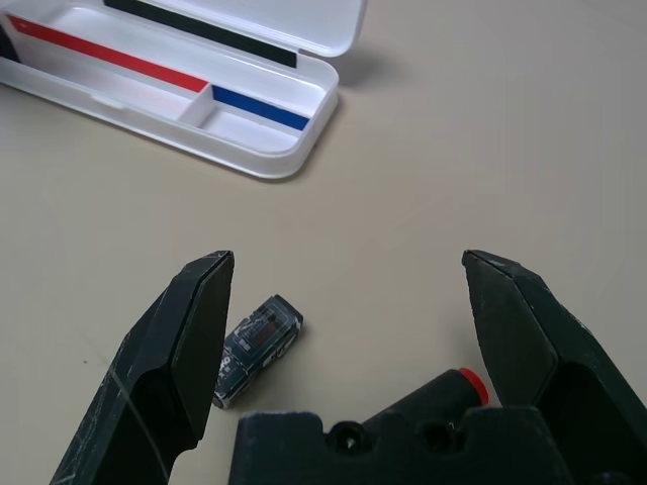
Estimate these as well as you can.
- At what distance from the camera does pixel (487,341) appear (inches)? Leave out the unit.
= 4.1
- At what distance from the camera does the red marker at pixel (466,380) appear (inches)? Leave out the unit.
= 5.5
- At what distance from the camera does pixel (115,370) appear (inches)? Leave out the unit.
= 2.9
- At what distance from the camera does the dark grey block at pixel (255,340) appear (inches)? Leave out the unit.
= 5.6
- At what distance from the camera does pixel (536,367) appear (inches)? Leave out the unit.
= 3.2
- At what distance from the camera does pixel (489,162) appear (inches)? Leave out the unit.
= 8.5
